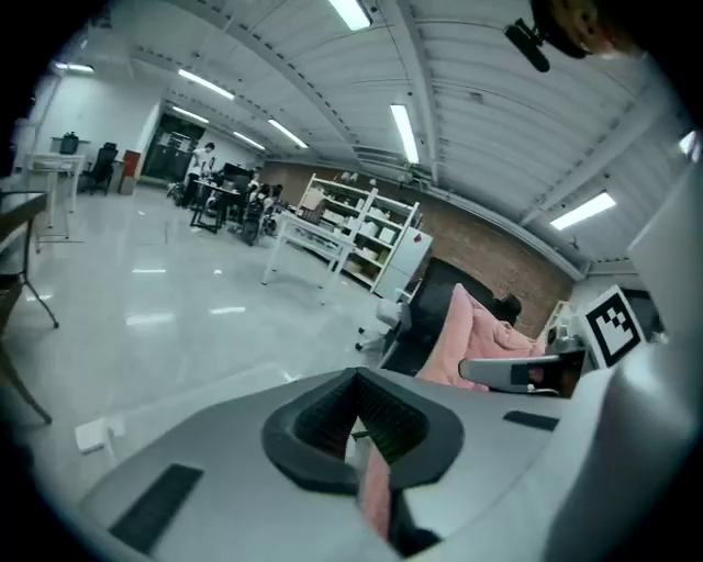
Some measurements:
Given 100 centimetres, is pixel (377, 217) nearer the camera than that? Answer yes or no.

No

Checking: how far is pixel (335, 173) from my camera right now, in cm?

~412.0 centimetres

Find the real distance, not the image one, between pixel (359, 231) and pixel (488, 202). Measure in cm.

~279.6 centimetres

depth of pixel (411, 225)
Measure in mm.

~3360 millimetres

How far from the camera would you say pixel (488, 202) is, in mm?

~2651 millimetres

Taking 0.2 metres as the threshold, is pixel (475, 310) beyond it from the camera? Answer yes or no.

Yes

